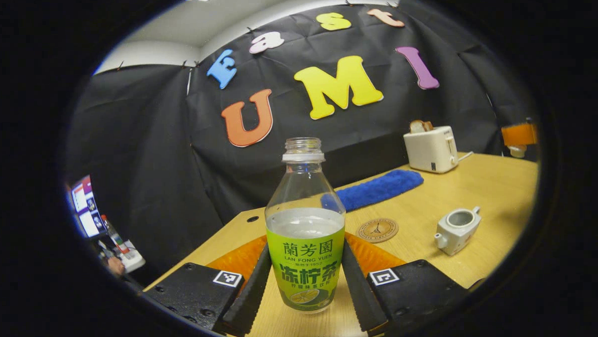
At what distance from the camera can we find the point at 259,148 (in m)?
0.721

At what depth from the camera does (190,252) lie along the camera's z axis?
55.7 cm

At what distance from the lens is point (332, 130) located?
24.72 inches

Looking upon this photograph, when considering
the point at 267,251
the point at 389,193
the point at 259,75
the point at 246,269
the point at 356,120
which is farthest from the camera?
the point at 259,75

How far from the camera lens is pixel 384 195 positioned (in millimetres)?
390

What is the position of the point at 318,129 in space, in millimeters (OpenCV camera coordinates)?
(80, -183, 641)

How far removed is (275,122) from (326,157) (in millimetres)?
293

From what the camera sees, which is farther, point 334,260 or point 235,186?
point 235,186

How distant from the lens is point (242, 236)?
420 mm

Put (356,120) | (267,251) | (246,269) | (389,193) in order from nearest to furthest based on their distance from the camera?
(246,269)
(267,251)
(389,193)
(356,120)

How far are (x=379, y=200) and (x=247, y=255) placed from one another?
0.392 metres

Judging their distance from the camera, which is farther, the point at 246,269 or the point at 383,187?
the point at 383,187

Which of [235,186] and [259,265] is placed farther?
[235,186]

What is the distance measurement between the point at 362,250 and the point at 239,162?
0.740 metres

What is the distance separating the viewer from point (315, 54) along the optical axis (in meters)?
0.592

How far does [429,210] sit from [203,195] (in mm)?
951

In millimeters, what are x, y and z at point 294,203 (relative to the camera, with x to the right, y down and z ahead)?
(-3, 23, 92)

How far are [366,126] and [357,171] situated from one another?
215mm

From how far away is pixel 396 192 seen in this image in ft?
1.254

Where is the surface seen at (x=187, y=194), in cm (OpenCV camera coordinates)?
(-58.5, 14.9, 67.5)

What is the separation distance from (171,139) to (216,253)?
744 mm

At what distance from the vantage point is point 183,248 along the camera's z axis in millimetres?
532

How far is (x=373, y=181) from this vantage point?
0.501m
